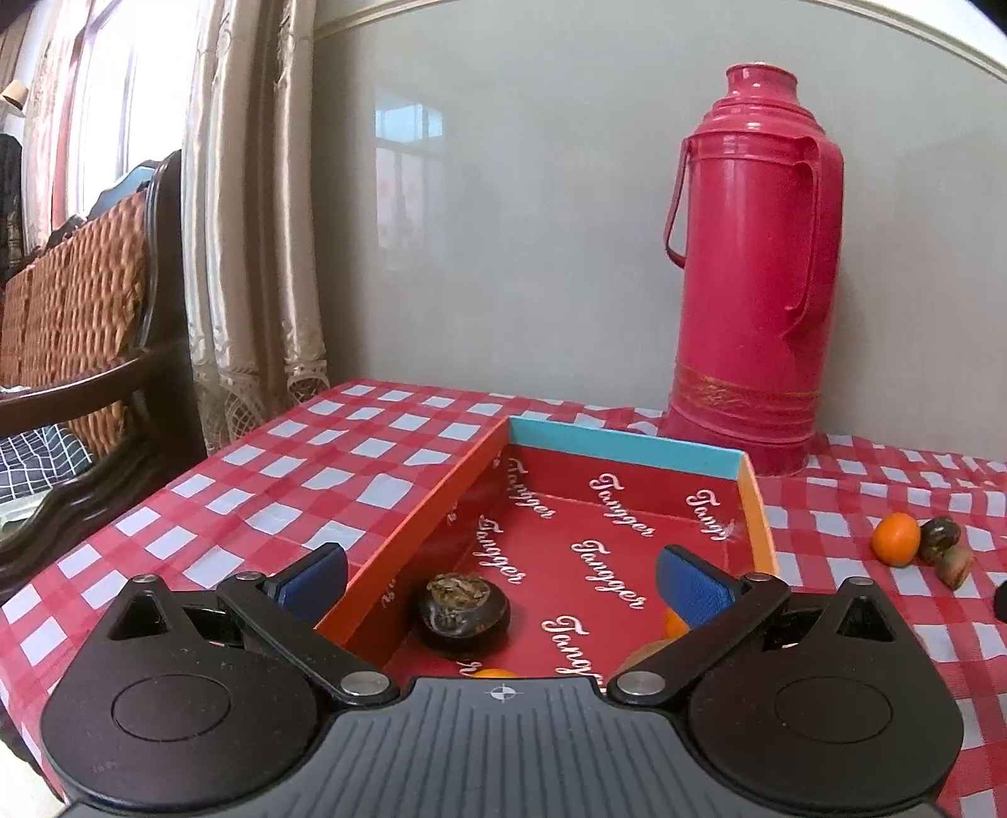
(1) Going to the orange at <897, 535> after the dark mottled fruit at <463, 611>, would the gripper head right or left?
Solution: right
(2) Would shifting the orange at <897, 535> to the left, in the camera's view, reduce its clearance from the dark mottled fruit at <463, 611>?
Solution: yes
